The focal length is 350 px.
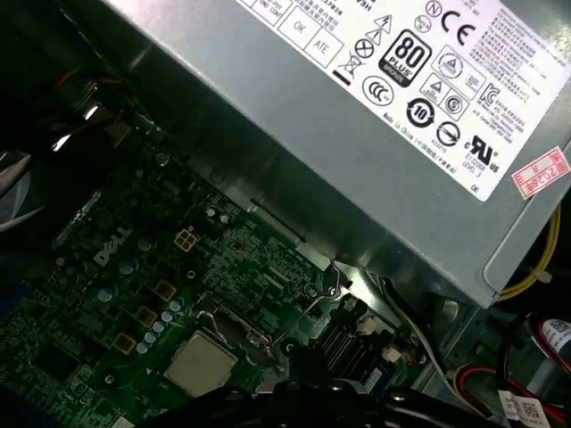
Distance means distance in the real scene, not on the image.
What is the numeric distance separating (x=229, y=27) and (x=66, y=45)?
0.09 metres

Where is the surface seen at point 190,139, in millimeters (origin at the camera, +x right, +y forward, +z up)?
(-47, 173, 39)

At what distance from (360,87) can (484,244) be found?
0.153ft

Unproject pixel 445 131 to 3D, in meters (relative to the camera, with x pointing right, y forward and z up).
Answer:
(0.037, 0.082, 0.020)

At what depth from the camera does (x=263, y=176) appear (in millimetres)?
128

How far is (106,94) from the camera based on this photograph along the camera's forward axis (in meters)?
0.17

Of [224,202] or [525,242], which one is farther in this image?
[224,202]

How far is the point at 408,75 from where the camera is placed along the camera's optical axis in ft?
0.27

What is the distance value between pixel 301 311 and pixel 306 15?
6.88 inches

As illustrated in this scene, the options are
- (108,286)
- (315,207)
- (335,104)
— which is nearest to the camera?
(335,104)

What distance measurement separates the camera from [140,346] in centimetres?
19.7

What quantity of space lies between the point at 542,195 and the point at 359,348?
0.16 metres

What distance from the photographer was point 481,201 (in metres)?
0.08

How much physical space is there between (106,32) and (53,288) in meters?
0.16

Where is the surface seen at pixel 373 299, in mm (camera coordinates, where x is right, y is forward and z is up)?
(58, 232, -53)

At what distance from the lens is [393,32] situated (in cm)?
8.1

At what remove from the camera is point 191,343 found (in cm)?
20.3

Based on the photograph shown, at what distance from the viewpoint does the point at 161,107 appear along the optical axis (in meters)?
0.14

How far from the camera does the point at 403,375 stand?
22.7 cm

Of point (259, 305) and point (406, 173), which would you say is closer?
point (406, 173)

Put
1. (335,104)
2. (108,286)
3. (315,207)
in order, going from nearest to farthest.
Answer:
(335,104)
(315,207)
(108,286)

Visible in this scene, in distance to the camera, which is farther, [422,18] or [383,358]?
[383,358]
